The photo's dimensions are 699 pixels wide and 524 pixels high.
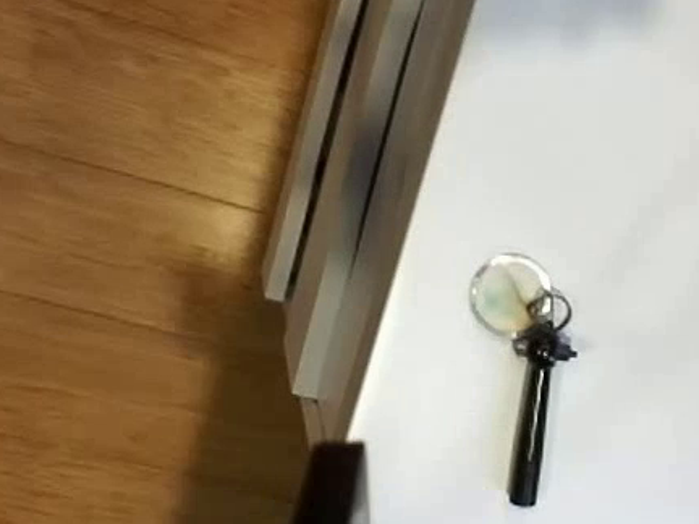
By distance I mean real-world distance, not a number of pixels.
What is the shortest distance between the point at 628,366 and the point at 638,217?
0.058m

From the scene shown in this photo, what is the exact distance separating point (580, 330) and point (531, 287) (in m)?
0.026

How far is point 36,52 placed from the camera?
1.184 m

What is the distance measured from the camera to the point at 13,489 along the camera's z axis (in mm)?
1241

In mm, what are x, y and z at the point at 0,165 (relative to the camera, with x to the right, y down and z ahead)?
(-334, -91, 1196)

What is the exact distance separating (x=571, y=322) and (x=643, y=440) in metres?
0.057

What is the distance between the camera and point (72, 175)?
1.203 m

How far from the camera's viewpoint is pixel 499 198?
0.440 m

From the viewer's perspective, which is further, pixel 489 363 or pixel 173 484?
pixel 173 484

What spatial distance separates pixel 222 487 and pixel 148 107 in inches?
15.73

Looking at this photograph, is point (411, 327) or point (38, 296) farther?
point (38, 296)

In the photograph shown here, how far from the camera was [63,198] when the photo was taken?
1206 mm

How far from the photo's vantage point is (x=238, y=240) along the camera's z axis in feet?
4.035

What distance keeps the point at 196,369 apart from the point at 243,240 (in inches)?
5.65

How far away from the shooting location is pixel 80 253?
1.215 m

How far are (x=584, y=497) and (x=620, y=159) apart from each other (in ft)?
0.435

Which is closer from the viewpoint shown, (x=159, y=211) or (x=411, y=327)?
(x=411, y=327)

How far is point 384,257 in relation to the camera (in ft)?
1.651

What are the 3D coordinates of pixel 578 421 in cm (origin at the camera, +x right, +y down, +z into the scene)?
(8.9, 6.2, 45.2)

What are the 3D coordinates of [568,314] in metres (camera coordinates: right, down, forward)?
(0.084, 0.020, 0.446)

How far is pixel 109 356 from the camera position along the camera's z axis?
1232mm
